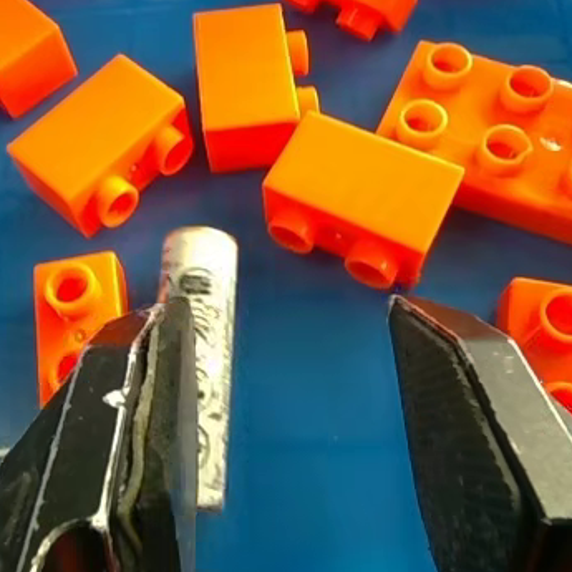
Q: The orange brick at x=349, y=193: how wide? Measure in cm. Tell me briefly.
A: Edge to edge, the orange brick at x=349, y=193 spans 3.1 cm.
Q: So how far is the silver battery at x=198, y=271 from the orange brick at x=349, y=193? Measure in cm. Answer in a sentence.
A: The distance of the silver battery at x=198, y=271 from the orange brick at x=349, y=193 is about 3.1 cm.
